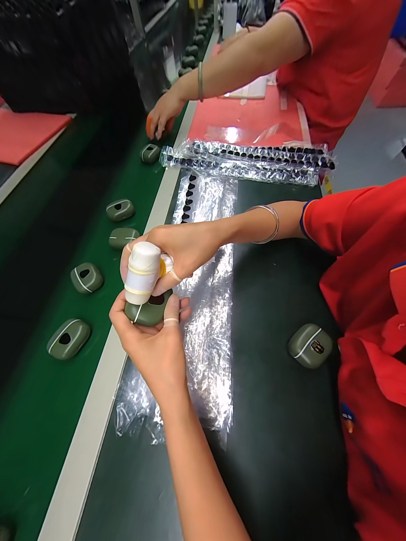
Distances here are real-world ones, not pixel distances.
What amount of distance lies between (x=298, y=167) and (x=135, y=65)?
121.9cm

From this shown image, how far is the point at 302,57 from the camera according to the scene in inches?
17.94

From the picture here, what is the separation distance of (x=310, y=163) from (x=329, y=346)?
41.9cm

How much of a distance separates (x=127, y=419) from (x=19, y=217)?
82.4 centimetres

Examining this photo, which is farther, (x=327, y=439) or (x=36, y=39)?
(x=36, y=39)

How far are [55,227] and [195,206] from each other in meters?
0.699

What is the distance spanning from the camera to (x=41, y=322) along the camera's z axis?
75.2 centimetres

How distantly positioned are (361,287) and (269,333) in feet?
0.455

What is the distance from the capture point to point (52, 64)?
51.0 cm

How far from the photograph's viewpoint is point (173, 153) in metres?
0.464

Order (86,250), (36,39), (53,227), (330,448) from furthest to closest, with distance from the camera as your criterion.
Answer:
(86,250)
(53,227)
(36,39)
(330,448)

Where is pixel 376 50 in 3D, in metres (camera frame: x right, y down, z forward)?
(0.468, -0.595, 0.471)

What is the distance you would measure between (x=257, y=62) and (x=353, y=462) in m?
0.742

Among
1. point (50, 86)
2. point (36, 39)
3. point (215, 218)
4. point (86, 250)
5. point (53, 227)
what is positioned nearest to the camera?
point (215, 218)

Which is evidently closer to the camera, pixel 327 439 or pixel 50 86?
pixel 327 439

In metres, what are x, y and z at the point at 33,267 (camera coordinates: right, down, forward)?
(-0.712, -0.013, 0.732)

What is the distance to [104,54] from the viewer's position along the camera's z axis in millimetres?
632

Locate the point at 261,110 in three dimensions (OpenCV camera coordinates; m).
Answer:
(0.196, -0.532, 0.582)

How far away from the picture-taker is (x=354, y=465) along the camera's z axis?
0.649 ft

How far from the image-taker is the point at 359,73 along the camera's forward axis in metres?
0.489

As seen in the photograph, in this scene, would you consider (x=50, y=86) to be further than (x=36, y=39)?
Yes

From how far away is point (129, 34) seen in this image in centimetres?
83.9

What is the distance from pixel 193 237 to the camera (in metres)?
0.183
